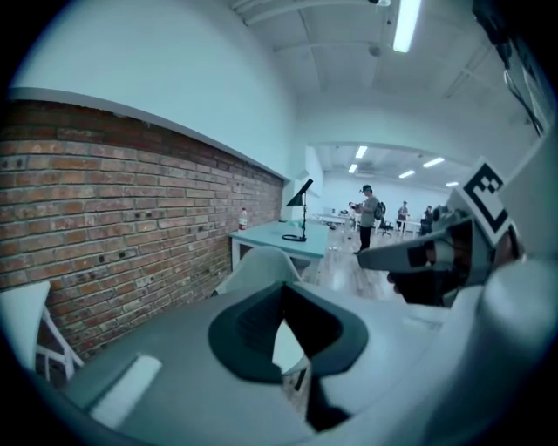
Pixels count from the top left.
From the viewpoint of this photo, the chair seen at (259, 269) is 0.7 metres away.
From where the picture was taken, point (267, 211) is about 1.7 metres away.
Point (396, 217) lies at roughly 4.7 metres from the camera.
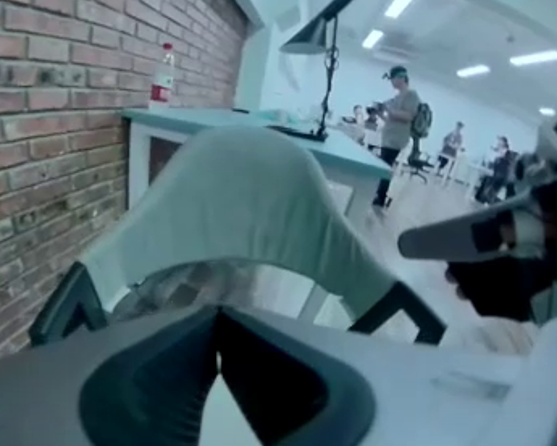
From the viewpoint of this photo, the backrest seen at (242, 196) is 0.4 metres away.
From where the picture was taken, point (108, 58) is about 0.5 metres away.
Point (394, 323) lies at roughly 1.2 metres from the camera.
